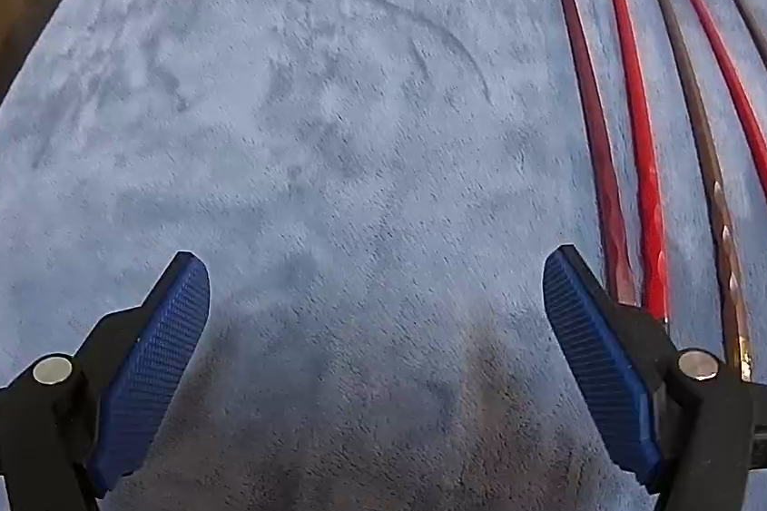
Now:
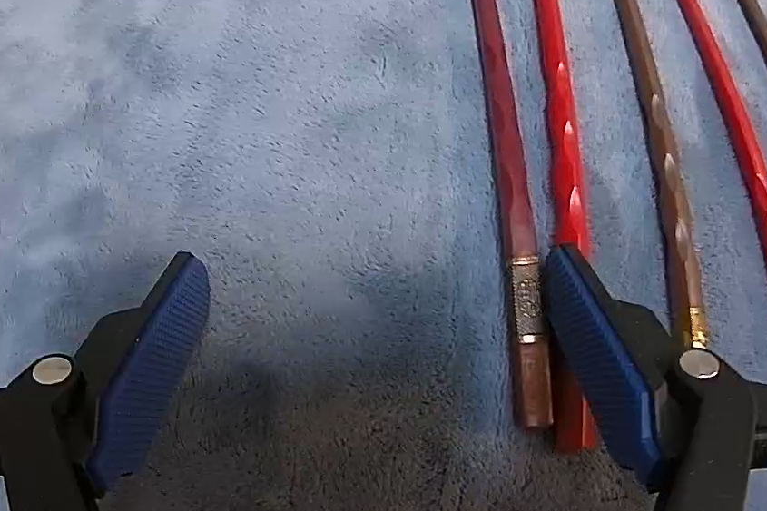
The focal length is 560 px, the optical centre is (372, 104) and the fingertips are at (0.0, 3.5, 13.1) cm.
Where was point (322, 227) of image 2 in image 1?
[484, 283]
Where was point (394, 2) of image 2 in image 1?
[526, 110]
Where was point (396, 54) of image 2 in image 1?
[530, 152]
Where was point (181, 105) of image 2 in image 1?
[369, 189]
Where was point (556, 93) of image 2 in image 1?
[646, 182]
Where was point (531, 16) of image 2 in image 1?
[627, 122]
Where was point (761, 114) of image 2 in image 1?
out of view
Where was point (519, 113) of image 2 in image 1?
[620, 197]
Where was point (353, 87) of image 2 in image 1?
[501, 178]
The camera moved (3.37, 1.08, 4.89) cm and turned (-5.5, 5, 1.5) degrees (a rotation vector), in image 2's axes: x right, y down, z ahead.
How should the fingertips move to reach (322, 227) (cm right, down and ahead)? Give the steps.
In image 1: (484, 283)
Lens distortion: too large to triangulate
Estimated depth ≈ 12.8 cm
Right of the camera = (x - centre x) · depth / focal length = (322 - 372) · 12.8 / 560 = -1.1 cm
Down from the camera = (y - centre y) · depth / focal length = (227 - 104) · 12.8 / 560 = 2.8 cm
From the fingertips = (right, down, depth) - fingertips = (-1.1, 2.8, 12.8) - (0.0, 3.5, 13.1) = (-1.1, -0.7, -0.3) cm
Between the fingers? yes
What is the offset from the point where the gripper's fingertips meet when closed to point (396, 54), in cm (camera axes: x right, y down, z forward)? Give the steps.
In image 1: (530, 152)
Lens distortion: too large to triangulate
Estimated depth ≈ 15.2 cm
Right of the camera = (x - centre x) · depth / focal length = (396 - 372) · 15.2 / 560 = 0.7 cm
Down from the camera = (y - centre y) · depth / focal length = (54 - 104) · 15.2 / 560 = -1.4 cm
From the fingertips = (right, down, depth) - fingertips = (0.7, -1.4, 15.2) - (0.0, 3.5, 13.1) = (0.7, -4.9, 2.1) cm
Between the fingers? no
